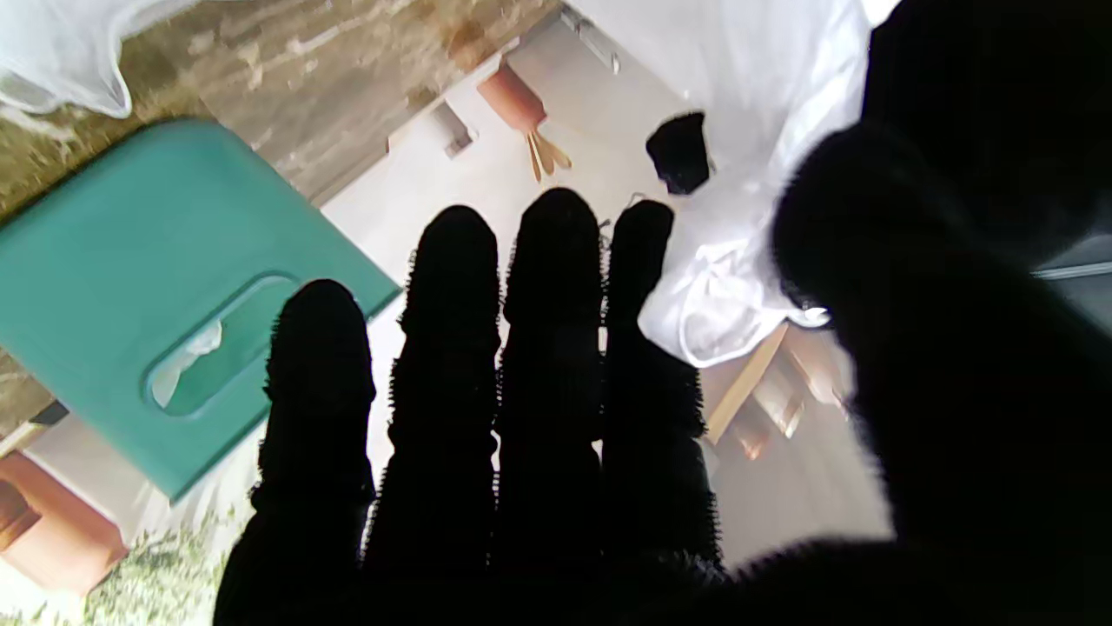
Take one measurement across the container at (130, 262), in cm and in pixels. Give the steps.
True size ≈ 14.9 cm
Edge pixels: (66, 405), (279, 175)
Size in pixels = √((279 - 66)² + (405 - 175)²) = 313 px
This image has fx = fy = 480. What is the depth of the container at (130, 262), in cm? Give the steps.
Depth = focal length × true size / size in pixels = 480 × 14.9 / 313 = 22.8 cm
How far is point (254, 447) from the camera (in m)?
0.560
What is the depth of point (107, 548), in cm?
48.9
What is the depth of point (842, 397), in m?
0.904
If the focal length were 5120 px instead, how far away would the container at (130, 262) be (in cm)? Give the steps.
Depth = focal length × true size / size in pixels = 5120 × 14.9 / 313 = 243.7 cm
